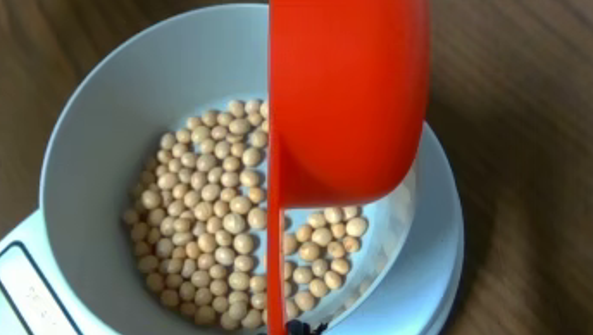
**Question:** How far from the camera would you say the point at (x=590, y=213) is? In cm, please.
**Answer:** The camera is 24.1 cm from the point at (x=590, y=213).

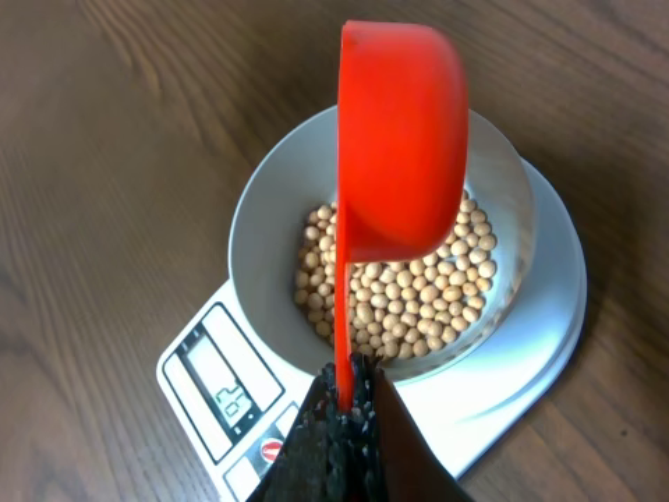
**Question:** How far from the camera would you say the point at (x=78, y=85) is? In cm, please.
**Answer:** The camera is 42.6 cm from the point at (x=78, y=85).

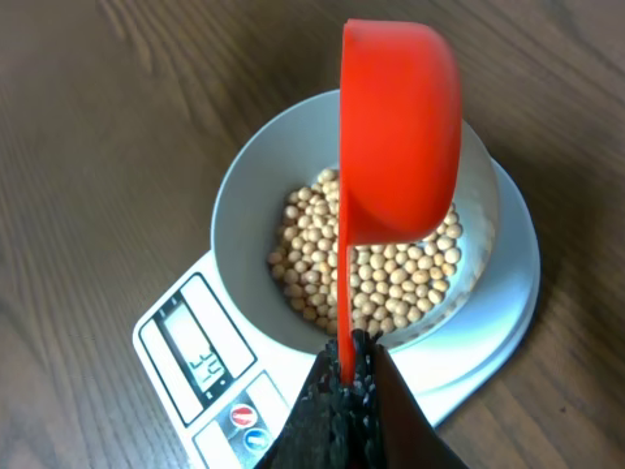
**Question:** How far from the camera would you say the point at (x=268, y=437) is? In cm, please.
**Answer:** The camera is 21.1 cm from the point at (x=268, y=437).

